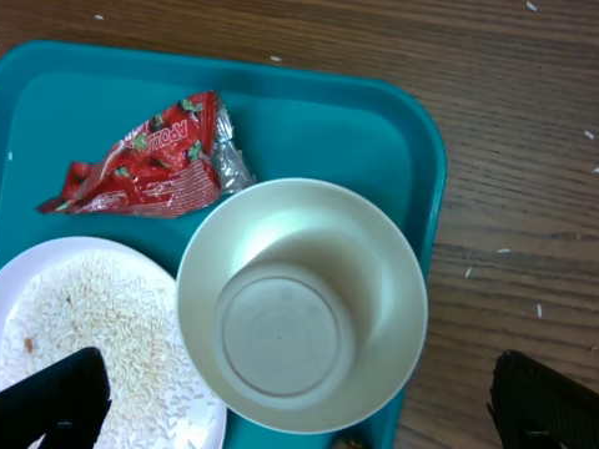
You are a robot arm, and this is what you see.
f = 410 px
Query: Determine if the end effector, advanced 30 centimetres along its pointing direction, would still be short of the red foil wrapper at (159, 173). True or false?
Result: false
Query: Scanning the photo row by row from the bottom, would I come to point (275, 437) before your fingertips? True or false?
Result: true
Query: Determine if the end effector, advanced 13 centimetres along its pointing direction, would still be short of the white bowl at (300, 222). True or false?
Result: false
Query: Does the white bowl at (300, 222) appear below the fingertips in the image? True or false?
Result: false
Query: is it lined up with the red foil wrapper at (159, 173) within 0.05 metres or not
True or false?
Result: false
